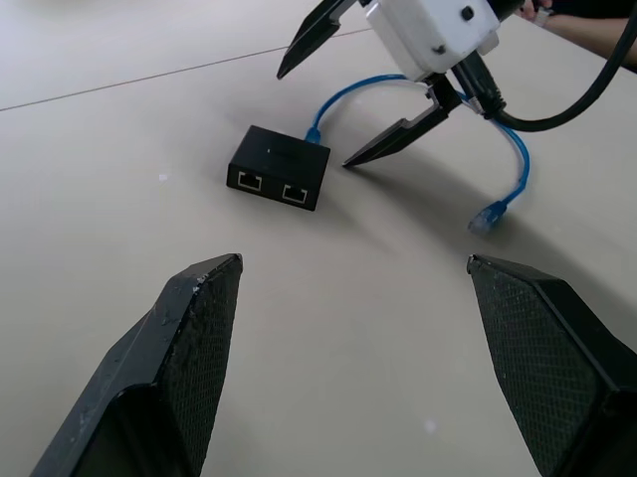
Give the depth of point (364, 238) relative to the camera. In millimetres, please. About 227 millimetres from the camera.
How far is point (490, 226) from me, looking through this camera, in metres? I'd estimate 0.253 metres.
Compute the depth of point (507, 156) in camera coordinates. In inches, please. Approximately 12.6 inches.
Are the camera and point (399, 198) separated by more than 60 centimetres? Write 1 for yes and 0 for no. 0
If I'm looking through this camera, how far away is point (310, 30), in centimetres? Point (310, 30) sits about 23.1 centimetres away.
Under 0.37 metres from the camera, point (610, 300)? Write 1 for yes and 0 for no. 1
